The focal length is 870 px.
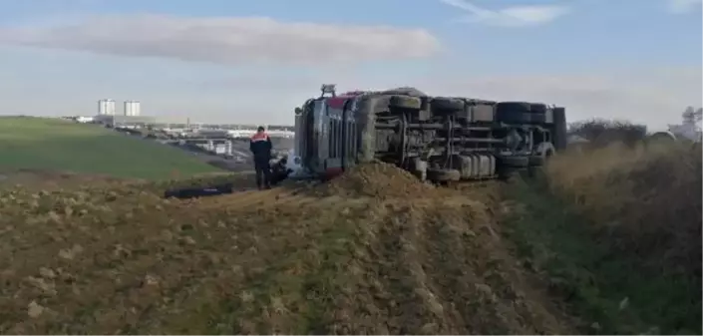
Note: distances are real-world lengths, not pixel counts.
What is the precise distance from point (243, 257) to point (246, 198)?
18.2 ft

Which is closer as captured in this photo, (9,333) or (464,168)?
(9,333)

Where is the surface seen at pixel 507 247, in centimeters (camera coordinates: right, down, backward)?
(217, 111, -1215)

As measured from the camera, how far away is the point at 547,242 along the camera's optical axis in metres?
12.6

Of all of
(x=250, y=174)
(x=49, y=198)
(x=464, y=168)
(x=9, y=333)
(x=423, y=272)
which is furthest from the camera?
(x=250, y=174)

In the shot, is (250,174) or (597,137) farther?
(597,137)

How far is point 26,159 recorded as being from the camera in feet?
159

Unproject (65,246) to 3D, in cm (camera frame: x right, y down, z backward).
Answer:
(-382, 105, -1162)

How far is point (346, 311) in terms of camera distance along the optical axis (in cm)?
895

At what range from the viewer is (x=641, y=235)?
1232 cm

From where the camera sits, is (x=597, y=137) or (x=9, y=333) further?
(x=597, y=137)

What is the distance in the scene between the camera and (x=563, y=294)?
34.6 ft

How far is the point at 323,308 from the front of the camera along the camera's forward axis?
9.08 m

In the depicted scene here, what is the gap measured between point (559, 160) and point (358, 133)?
253 inches

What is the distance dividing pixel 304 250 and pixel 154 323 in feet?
9.15

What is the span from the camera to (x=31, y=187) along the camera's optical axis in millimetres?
21922

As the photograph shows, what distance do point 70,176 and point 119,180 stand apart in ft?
17.7

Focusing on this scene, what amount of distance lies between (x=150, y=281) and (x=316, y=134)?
1063cm

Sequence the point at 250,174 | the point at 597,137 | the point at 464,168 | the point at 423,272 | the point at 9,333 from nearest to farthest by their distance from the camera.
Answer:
the point at 9,333 → the point at 423,272 → the point at 464,168 → the point at 250,174 → the point at 597,137

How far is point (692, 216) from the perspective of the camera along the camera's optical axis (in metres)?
11.8

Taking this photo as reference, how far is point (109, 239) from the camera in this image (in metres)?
12.0

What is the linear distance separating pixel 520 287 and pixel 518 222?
12.1 feet

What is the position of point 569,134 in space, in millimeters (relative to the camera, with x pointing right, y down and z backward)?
(9266, -1439, -37000)
